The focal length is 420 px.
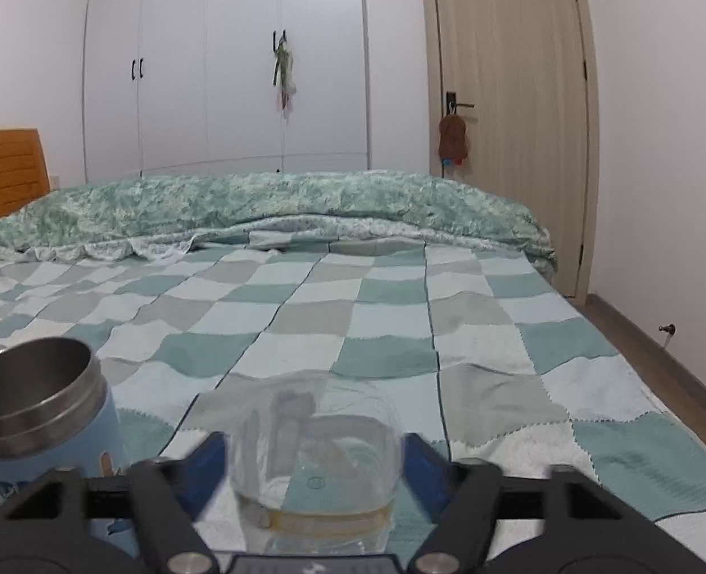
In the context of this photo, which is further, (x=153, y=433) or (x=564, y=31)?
(x=564, y=31)

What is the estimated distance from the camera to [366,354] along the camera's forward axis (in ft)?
1.345

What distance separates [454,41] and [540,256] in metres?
1.489

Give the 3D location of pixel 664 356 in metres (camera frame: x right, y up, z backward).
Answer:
(1.277, -0.228, -1.355)

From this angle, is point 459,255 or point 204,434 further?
point 459,255

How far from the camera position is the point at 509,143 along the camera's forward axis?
1.931 m

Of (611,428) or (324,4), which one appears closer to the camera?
(611,428)

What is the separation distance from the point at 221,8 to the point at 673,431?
247.4 centimetres

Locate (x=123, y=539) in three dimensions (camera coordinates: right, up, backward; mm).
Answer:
(-96, -104, -135)

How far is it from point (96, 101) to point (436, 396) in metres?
2.664

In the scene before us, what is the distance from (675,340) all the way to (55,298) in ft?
6.353

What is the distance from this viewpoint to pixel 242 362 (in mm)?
396

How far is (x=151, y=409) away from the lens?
30.1cm

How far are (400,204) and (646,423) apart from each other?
738 mm

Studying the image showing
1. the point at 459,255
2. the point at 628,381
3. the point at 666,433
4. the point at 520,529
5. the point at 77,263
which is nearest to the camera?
the point at 520,529

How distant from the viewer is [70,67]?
1.868 meters

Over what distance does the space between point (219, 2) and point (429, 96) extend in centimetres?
124.2

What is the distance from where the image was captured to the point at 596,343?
381 mm

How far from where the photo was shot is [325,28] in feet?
6.083

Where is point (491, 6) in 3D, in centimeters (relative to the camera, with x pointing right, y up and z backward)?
(73.1, 145.9, -173.0)

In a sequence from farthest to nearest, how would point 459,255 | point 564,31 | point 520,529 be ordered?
point 564,31 > point 459,255 > point 520,529

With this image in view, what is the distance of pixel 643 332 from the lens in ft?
5.026

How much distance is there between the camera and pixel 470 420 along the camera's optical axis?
0.288 meters
